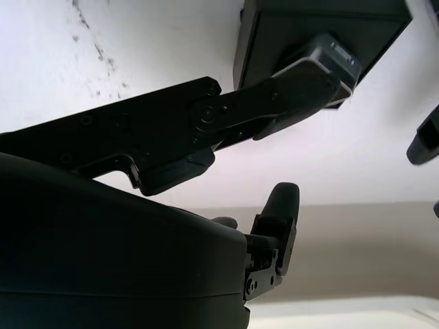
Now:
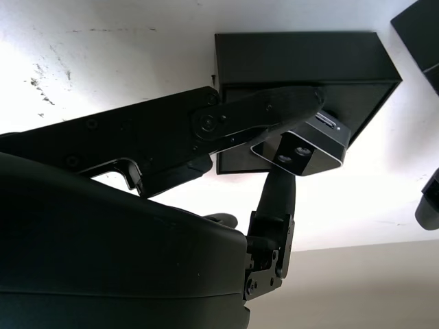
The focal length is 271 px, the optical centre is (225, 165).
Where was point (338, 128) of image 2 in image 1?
[352, 62]
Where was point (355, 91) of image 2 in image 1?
[369, 30]
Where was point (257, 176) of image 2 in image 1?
hidden
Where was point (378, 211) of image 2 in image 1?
[367, 167]
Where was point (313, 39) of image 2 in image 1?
out of view
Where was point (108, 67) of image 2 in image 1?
out of view
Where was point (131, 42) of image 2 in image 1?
out of view
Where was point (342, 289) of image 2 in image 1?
[324, 240]
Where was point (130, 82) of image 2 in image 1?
[165, 10]
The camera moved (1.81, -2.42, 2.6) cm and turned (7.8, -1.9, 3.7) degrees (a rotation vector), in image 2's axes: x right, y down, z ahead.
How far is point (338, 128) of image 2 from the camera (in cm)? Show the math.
Match in image 1: (352, 62)
Lens distortion: small
Without the rotation = (352, 62) rotated by (-7.8, 1.9, -3.7) degrees = (352, 93)
Shift in y = 93 - 128 = -35 px
Pixels from centre = 93 - 165 = -72 px
Depth = (focal length * move down - pixels from centre * move ahead) / shift = (271 * (-2.42) - (-72) * 2.6) / (-35) = (-655.82 - (-187.2)) / (-35) = -468.62 / (-35) = 13.4 cm
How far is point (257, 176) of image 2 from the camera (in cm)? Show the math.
Match in image 1: hidden, so can't triangulate
Estimated depth: about 28.3 cm
